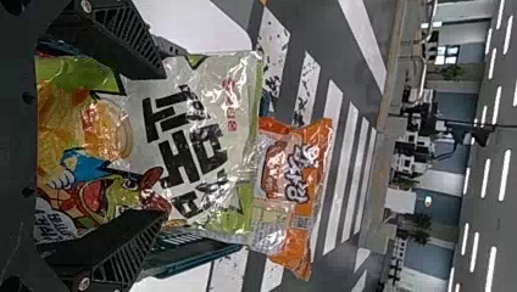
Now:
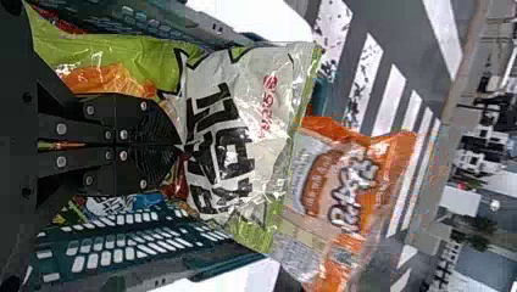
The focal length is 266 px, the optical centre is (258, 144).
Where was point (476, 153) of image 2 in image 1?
[407, 156]
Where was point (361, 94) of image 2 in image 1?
[305, 107]
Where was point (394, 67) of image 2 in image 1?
[331, 82]
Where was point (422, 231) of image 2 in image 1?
[372, 233]
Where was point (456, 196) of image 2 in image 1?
[396, 196]
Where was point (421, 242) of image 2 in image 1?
[372, 243]
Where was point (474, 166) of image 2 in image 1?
[408, 167]
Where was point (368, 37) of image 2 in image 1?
[307, 55]
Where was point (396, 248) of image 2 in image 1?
[352, 252]
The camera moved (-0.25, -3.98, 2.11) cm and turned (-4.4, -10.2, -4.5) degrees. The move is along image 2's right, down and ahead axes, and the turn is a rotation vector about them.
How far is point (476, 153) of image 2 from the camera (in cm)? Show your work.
Match in image 1: (407, 156)
Lens distortion: small
Corrected for the turn = (407, 156) rotated by (4.4, 10.2, 4.5) degrees = (476, 151)
Shift in y = 151 - 153 = -2 px, too small to triangulate
Estimated depth ≈ 706.2 cm
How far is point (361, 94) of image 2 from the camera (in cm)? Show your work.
Match in image 1: (305, 107)
Lens distortion: small
Corrected for the turn = (305, 107) rotated by (4.4, 10.2, 4.5) degrees = (361, 89)
Shift in y = 89 - 94 = -5 px, too small to triangulate
Estimated depth ≈ 240.1 cm
